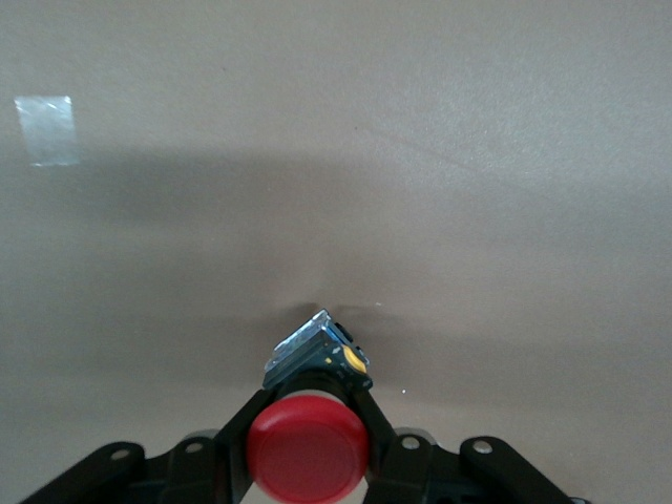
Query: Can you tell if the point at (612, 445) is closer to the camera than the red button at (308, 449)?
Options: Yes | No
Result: No
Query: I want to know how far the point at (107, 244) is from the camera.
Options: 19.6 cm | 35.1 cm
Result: 19.6 cm
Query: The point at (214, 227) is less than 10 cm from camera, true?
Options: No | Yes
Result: No
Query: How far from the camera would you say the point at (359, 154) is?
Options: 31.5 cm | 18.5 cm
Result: 18.5 cm
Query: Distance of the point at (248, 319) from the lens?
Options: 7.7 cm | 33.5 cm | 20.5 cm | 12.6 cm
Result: 20.5 cm
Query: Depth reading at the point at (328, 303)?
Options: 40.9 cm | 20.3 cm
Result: 20.3 cm
